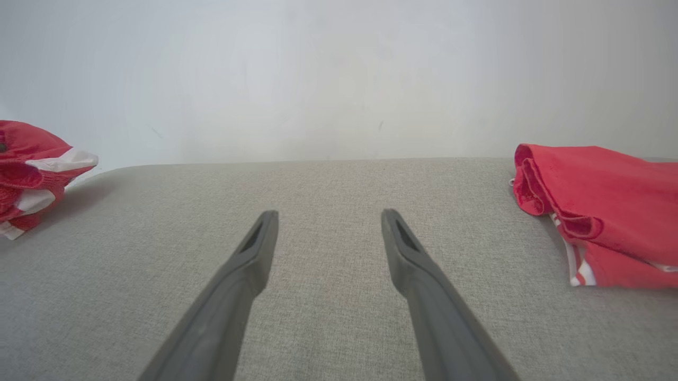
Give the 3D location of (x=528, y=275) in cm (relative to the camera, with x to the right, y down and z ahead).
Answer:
(12.7, 6.0, 17.1)

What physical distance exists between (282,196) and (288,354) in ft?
0.578

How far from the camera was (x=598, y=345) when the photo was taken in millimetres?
130

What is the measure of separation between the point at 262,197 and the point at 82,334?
184 mm

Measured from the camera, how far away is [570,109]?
0.412m

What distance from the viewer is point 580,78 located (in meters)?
0.387

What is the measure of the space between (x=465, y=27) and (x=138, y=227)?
0.516 m

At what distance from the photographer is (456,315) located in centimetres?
6.4

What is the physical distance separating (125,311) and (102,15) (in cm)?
66.3

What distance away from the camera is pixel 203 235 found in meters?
0.251

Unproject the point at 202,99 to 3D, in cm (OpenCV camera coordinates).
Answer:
(-29.8, -19.3, 56.3)

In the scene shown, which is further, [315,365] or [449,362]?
[315,365]

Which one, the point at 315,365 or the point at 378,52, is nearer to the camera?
the point at 315,365

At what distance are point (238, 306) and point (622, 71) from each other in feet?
1.912

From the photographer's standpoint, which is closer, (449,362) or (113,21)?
(449,362)

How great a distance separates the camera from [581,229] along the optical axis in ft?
0.536

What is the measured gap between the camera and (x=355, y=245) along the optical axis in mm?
214

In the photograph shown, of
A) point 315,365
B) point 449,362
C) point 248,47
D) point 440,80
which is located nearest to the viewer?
point 449,362

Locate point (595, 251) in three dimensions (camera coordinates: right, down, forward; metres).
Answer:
(0.154, 0.039, 0.149)

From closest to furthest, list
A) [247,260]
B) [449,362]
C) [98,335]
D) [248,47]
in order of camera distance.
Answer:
[449,362] → [247,260] → [98,335] → [248,47]

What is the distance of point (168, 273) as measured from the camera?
0.702 ft

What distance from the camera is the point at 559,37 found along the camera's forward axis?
0.368 m

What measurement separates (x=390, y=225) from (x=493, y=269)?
0.422 feet
